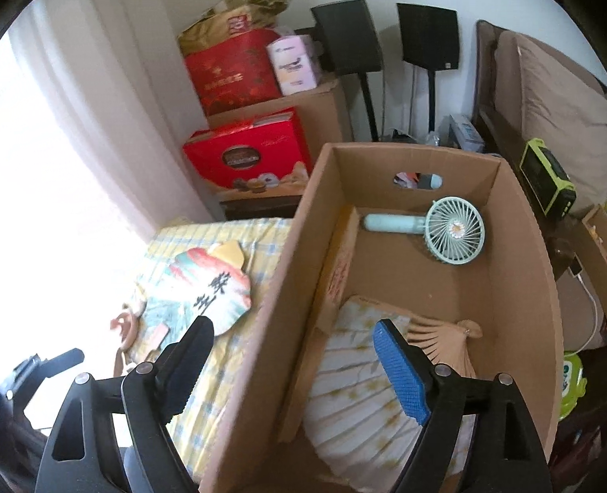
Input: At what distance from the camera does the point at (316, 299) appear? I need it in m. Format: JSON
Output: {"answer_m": 0.244}
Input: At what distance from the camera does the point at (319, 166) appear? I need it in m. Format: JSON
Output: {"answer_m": 0.257}
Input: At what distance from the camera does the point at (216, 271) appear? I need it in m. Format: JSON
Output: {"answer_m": 0.343}
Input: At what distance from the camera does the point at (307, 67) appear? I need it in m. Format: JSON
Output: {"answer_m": 0.490}
